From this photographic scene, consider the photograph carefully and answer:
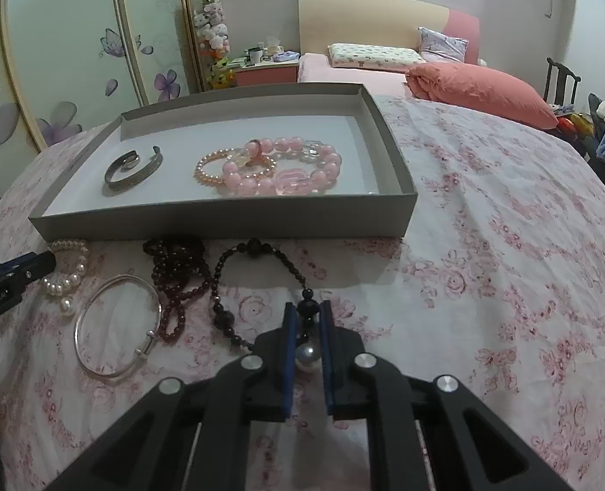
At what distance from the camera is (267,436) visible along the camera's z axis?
0.305 feet

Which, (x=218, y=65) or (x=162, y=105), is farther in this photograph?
(x=218, y=65)

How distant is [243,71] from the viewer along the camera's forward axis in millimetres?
1592

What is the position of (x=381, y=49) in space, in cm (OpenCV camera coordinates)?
(55.4, -139.4, 146.2)

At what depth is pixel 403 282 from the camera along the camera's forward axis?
140 mm

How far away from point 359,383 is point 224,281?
0.324 feet

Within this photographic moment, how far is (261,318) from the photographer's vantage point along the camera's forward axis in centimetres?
13.1

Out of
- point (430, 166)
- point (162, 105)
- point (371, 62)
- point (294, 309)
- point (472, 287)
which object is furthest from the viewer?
point (371, 62)

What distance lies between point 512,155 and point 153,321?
1.249 feet

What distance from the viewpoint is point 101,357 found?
0.113 meters

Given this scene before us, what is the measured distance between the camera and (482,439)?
4.3cm

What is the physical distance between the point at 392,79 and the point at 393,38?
2.239ft

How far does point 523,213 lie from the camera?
171 millimetres

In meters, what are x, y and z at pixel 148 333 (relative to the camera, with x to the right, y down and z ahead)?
(-0.083, 0.047, 0.121)

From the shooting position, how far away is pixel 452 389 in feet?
0.196

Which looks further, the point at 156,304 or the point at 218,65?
the point at 218,65

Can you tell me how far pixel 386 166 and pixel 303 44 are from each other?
6.758 feet

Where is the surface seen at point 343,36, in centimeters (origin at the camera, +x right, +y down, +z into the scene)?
(30.4, -158.8, 154.9)

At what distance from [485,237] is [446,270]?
4.6 centimetres

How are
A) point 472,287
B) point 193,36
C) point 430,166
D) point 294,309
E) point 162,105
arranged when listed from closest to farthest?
point 294,309 → point 472,287 → point 430,166 → point 162,105 → point 193,36

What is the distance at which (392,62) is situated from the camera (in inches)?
53.11

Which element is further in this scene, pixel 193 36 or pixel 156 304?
pixel 193 36
